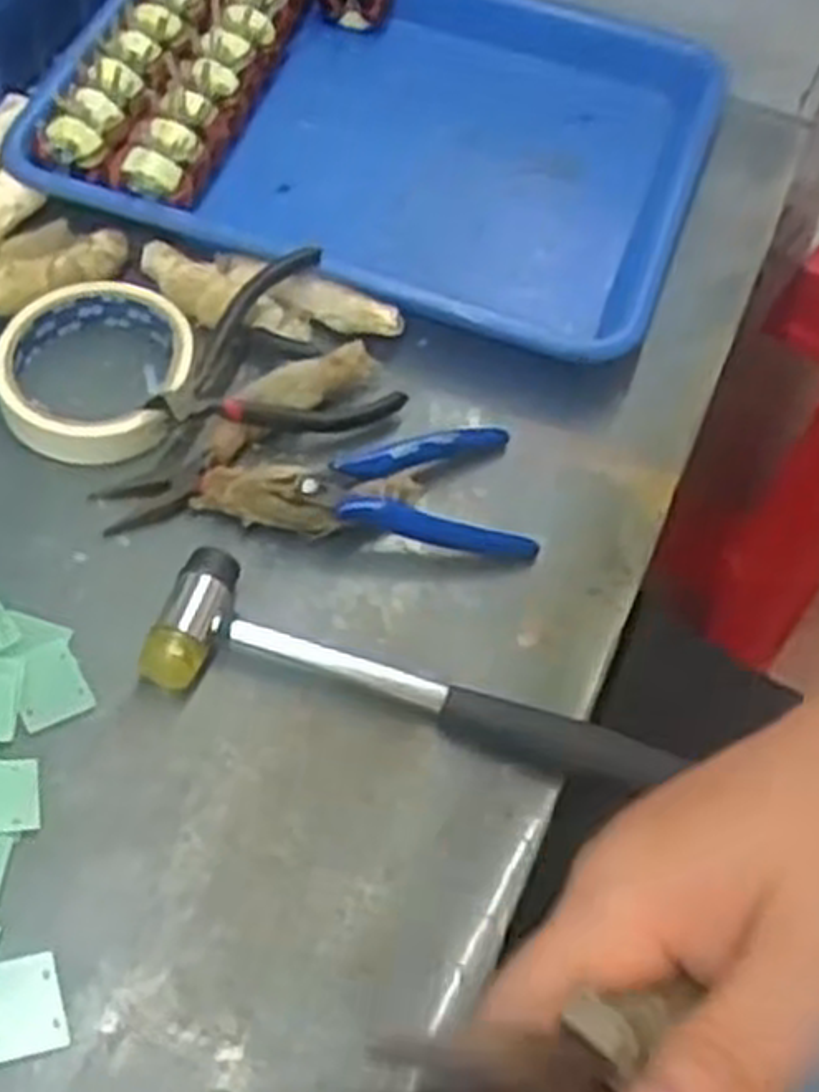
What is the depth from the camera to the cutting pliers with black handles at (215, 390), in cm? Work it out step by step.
Opposite edges: (317, 249), (98, 500)
True span parallel to the image plane: about 15.2 cm
Span in the image = sqrt((317 - 98)^2 + (500 - 249)^2) = 333 px
Focal length: about 1250 px
Depth = focal length * true span / span in the image = 1250 * 15.2 / 333 = 57.1 cm
